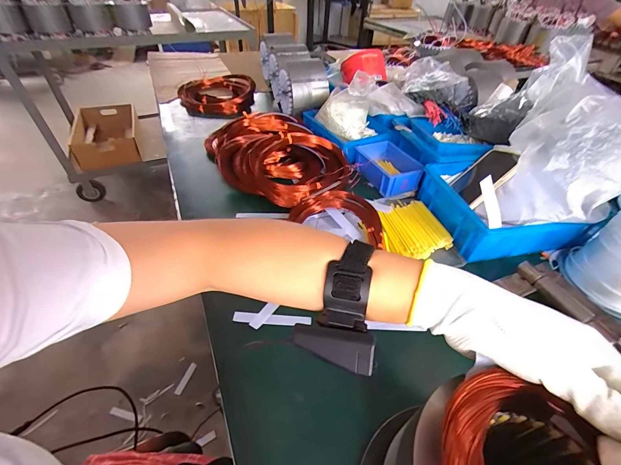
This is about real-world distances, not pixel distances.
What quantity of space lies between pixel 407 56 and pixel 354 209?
761mm

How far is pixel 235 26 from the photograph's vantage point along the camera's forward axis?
1.56 meters

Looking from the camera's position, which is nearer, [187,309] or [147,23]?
[187,309]

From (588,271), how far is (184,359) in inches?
48.08

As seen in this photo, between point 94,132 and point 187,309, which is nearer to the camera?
point 187,309

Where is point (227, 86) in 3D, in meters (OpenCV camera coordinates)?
(-0.282, -0.495, 1.022)

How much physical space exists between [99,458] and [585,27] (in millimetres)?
2217

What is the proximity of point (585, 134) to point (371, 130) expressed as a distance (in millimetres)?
437

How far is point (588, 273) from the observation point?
0.49m

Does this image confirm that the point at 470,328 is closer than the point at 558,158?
Yes

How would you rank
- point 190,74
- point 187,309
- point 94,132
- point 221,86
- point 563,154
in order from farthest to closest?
point 94,132 → point 187,309 → point 190,74 → point 221,86 → point 563,154

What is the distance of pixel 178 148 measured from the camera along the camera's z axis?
810mm

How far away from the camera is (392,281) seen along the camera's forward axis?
0.23m

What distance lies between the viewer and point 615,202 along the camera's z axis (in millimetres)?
462

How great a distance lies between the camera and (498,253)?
51.5 cm

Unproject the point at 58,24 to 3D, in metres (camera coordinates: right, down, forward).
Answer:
(-1.028, -0.849, 1.229)

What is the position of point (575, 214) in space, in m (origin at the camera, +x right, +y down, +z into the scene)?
(0.402, -0.027, 0.457)

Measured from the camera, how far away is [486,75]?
0.92 m

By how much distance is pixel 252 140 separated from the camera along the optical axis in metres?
0.69

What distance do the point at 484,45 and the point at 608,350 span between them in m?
1.72

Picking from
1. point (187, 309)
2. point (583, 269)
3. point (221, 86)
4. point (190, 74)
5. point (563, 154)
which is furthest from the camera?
point (187, 309)

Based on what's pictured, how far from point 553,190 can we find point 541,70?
360mm

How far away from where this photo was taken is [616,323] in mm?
428
